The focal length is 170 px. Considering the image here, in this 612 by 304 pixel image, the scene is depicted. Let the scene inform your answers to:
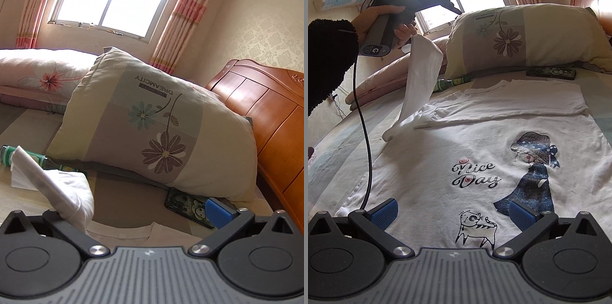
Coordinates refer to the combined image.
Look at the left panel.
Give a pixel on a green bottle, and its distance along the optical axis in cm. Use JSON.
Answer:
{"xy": [6, 155], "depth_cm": 31.3}

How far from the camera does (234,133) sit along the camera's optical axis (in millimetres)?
495

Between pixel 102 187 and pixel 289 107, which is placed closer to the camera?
pixel 102 187

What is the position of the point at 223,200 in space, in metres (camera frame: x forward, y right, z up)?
(0.521, 0.233, -0.158)

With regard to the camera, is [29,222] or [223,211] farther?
[223,211]

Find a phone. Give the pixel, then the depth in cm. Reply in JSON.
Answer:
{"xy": [186, 206], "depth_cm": 45.5}

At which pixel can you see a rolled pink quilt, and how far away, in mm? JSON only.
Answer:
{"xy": [22, 72], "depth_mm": 447}

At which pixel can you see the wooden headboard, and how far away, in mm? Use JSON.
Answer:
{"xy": [291, 130], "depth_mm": 656}

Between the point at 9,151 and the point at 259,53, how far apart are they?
1.667 meters

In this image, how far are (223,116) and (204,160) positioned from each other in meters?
0.165

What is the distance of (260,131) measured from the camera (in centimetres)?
83.9

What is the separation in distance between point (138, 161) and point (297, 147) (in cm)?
73.4

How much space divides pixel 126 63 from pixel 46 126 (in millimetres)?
341

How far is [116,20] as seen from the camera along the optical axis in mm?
1776

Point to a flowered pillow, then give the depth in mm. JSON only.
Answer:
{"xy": [151, 130], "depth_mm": 414}

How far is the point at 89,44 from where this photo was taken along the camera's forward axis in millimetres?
1809

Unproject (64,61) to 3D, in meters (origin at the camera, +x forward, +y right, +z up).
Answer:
(0.529, -0.324, 0.342)

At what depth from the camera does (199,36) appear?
1.892m

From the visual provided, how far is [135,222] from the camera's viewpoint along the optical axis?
14.37 inches

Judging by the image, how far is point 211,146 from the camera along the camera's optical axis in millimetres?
456

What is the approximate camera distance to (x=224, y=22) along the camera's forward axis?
156.0 centimetres

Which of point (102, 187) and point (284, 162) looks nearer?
point (102, 187)
